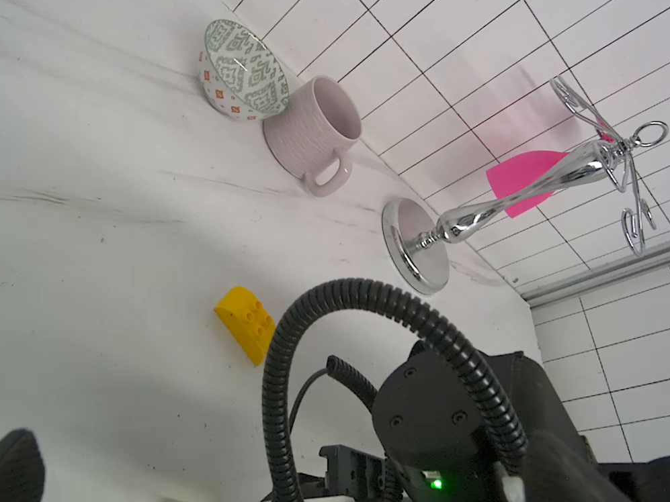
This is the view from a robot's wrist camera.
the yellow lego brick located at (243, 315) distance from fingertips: 30.7 centimeters
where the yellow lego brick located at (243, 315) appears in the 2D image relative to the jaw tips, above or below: above
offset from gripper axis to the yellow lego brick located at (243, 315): 3.6 centimeters left, 17.7 centimeters down
